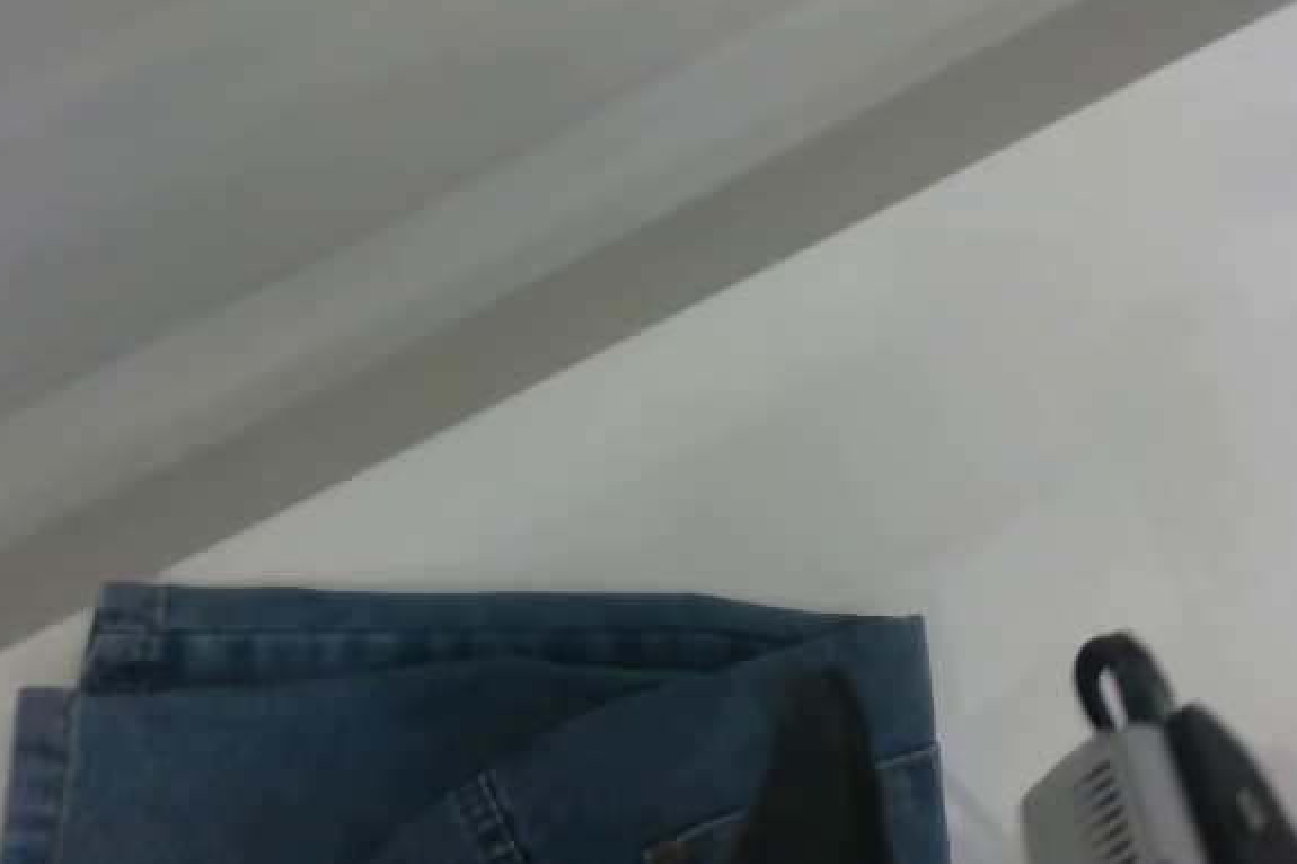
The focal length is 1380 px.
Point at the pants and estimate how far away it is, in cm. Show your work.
Location: (418, 808)
Endpoints: (10, 785), (941, 785)
Apparent span = 941 − 10 = 931 px
Physical span ≈ 29.2 cm
Distance = focal length × physical span ÷ apparent span = 1380 × 29.2 ÷ 931 = 43.3 cm
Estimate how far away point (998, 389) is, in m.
0.477
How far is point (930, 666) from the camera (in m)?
0.452
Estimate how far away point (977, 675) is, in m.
0.452
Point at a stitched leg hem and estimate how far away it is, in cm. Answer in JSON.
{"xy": [486, 630], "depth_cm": 45.1}
